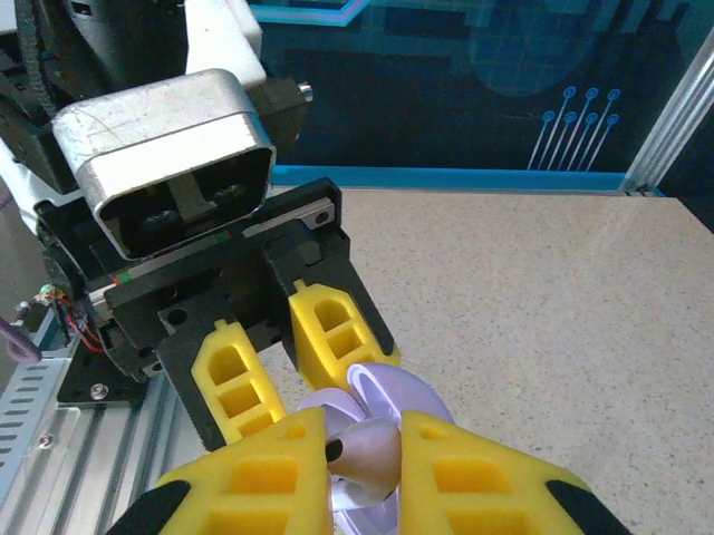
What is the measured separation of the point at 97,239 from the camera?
1.117 feet

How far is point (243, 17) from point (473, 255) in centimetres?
48.7

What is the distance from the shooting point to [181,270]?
14.2 cm

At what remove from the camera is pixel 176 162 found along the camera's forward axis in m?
0.091

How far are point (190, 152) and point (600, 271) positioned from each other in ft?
1.945

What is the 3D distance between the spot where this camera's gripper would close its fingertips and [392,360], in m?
0.053

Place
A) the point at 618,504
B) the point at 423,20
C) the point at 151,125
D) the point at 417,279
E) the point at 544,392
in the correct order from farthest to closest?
the point at 423,20, the point at 417,279, the point at 544,392, the point at 618,504, the point at 151,125

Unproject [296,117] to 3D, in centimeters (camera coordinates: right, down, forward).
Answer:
(-1.7, -4.2, 11.9)

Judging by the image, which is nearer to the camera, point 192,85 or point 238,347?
point 192,85

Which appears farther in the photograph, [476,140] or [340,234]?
[476,140]

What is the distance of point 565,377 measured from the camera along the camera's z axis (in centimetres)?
44.6

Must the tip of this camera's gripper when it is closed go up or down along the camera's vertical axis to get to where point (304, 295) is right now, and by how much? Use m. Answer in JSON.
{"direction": "up", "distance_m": 0.027}

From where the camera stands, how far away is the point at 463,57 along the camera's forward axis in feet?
2.003

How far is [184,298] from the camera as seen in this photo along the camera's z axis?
14.6 cm

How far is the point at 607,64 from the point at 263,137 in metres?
0.717

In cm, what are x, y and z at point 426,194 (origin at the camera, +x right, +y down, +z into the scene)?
(10.2, -11.7, 65.7)

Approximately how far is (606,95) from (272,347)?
63.0 centimetres

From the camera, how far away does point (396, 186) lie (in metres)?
0.691

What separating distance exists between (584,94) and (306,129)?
0.431 meters

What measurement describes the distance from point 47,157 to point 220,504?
0.758 feet

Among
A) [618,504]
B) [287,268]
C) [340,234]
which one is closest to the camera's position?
[287,268]

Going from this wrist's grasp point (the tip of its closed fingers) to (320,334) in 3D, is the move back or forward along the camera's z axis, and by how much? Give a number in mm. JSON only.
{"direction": "forward", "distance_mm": 50}

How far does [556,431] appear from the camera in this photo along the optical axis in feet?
1.317

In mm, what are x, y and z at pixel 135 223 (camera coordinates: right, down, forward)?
(-52, -11, 101)

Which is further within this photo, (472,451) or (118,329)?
(118,329)

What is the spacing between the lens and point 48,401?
37.8 cm

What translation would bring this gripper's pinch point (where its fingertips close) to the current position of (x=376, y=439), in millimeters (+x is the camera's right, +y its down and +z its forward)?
(2, -3, -11)
